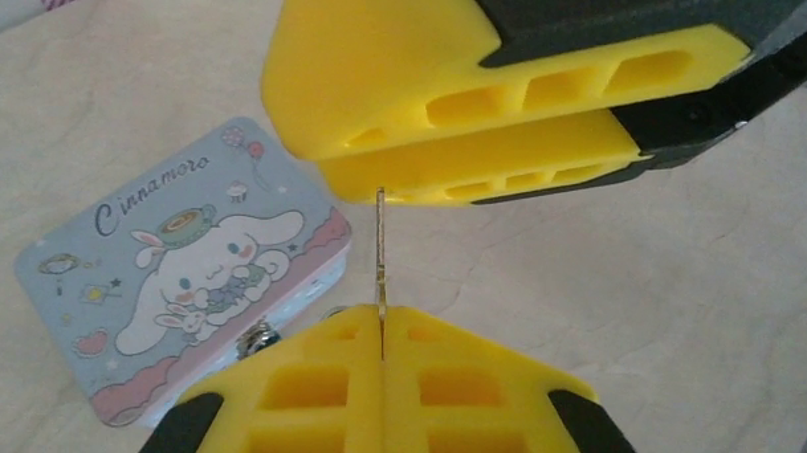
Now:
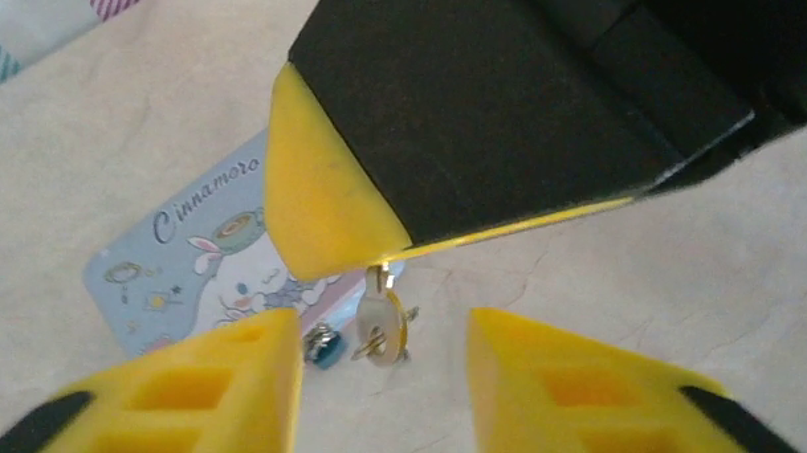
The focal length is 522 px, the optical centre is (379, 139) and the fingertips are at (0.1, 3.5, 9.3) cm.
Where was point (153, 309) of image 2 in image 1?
[89, 301]
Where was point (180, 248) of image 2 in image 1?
[122, 241]
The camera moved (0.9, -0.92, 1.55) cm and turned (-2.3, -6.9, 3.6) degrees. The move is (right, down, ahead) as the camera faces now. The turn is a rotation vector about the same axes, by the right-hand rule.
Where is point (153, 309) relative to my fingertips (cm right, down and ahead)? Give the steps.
Same point in image 1: (89, 301)
Lens distortion: small
Without the rotation = (89, 301) rotated by (2.3, 6.9, -3.6) degrees = (178, 285)
Shift in x = 178 − 153 = 25 px
Pixels from centre = 178 − 379 = -201 px
Depth = (focal length × move right − pixels from centre × move ahead) / shift = (522 × 0.9 − (-201) × 1.55) / 25 = (469.8 − (-311.55)) / 25 = 781.35 / 25 = 31.3 cm
Right of the camera ≈ -13.7 cm
Down from the camera ≈ 10.3 cm
From the fingertips = (right, down, depth) − fingertips = (-13.7, 10.3, 31.3) − (0.1, 3.5, 9.3) = (-13.8, 6.8, 22.0) cm
Would closing now pinch that exact spot? no
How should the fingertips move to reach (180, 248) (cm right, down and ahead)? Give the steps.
Same point in image 1: (122, 241)
Lens distortion: small
Without the rotation = (122, 241) rotated by (2.3, 6.9, -3.6) degrees = (203, 228)
Shift in x = 203 − 180 = 23 px
Pixels from centre = 203 − 379 = -176 px
Depth = (focal length × move right − pixels from centre × move ahead) / shift = (522 × 0.9 − (-176) × 1.55) / 23 = (469.8 − (-272.8)) / 23 = 742.6 / 23 = 32.3 cm
Right of the camera = (x − centre x) × depth / focal length = (180 − 379) × 32.3 / 522 = -12.3 cm
Down from the camera = (y − centre y) × depth / focal length = (248 − 139) × 32.3 / 522 = 6.7 cm
From the fingertips = (right, down, depth) − fingertips = (-12.3, 6.7, 32.3) − (0.1, 3.5, 9.3) = (-12.4, 3.2, 23.0) cm
Would closing now pinch that exact spot? no
